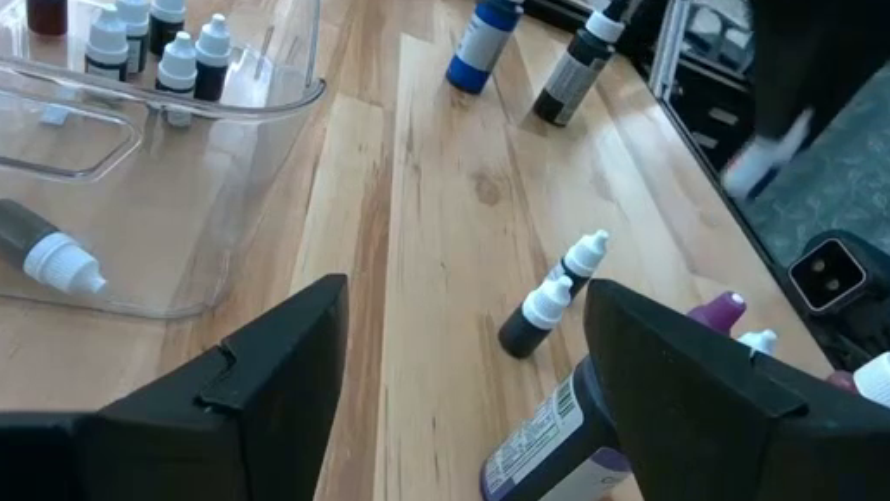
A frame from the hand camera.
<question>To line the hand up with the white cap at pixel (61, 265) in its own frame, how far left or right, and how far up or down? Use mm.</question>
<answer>137 to the left, then 28 down</answer>
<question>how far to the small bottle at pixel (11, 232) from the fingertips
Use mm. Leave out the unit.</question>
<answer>173</answer>
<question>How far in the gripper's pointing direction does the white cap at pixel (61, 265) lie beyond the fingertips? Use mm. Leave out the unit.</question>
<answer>76</answer>
